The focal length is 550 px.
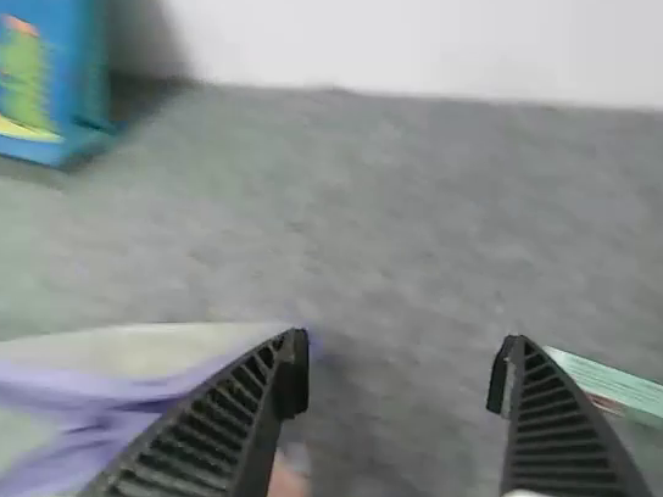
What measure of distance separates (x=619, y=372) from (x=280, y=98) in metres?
0.390

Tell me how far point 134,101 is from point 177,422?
0.568 metres

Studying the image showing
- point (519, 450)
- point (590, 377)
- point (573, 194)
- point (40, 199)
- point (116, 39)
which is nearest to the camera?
point (519, 450)

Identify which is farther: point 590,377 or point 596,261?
point 596,261

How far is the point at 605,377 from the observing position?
0.874 feet

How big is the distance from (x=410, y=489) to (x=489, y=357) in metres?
0.082

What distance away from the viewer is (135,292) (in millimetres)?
398

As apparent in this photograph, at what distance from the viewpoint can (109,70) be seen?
66.3 centimetres

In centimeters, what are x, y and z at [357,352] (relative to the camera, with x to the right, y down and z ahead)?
(1.5, 6.1, 32.3)

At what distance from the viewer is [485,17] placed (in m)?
0.419

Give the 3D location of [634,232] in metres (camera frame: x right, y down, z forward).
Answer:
(0.188, -0.010, 0.334)

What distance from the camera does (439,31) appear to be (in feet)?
1.457

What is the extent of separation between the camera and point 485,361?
11.82 inches

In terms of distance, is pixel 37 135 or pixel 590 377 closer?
pixel 590 377

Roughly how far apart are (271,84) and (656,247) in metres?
0.384

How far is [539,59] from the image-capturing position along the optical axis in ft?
1.385

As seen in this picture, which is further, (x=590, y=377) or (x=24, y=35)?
(x=24, y=35)

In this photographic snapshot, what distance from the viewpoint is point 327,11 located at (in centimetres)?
47.8

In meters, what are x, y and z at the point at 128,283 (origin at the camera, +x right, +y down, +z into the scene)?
(-0.146, 0.025, 0.406)

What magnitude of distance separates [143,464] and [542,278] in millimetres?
290

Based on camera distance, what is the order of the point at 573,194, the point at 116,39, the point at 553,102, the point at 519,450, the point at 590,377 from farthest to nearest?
1. the point at 116,39
2. the point at 553,102
3. the point at 573,194
4. the point at 590,377
5. the point at 519,450

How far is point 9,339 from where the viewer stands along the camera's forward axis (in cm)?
39.5

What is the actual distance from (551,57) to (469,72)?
6.7cm
